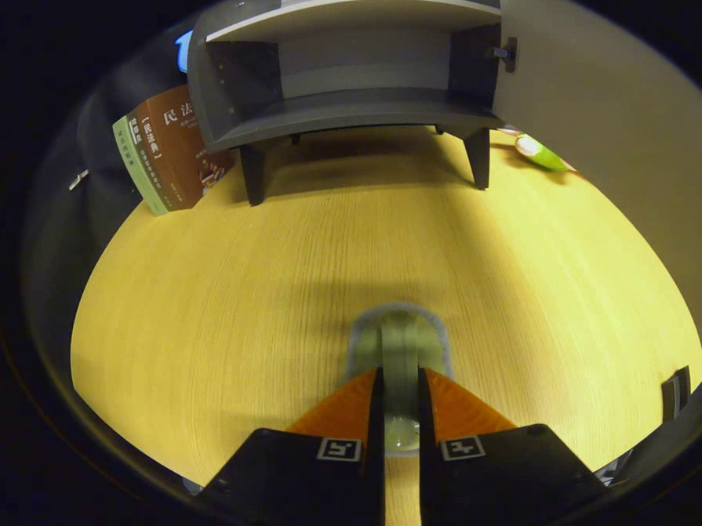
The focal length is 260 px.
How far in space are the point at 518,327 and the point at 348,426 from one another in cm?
14.0

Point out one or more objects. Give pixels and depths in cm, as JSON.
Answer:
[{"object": "wooden table", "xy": [223, 313], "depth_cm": 19.4}]

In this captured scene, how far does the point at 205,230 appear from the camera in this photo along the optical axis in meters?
0.275

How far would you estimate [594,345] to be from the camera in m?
0.120

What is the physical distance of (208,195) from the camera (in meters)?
0.330

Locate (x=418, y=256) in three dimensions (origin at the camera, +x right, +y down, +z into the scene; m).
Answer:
(0.055, -0.006, 0.204)

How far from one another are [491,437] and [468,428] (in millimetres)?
14

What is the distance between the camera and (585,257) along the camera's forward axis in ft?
0.567

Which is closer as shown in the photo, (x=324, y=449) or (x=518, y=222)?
(x=324, y=449)

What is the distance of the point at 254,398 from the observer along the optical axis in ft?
0.473

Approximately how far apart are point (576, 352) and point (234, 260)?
0.308 metres

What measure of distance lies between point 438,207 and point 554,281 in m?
0.140

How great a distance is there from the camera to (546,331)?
14.1 centimetres

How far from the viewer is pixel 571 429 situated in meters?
0.085

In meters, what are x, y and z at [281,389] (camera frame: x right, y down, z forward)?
(-0.050, 0.094, 0.147)

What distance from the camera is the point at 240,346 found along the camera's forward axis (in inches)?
6.78

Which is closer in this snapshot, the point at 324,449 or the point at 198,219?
the point at 324,449

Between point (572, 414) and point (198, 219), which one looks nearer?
point (572, 414)
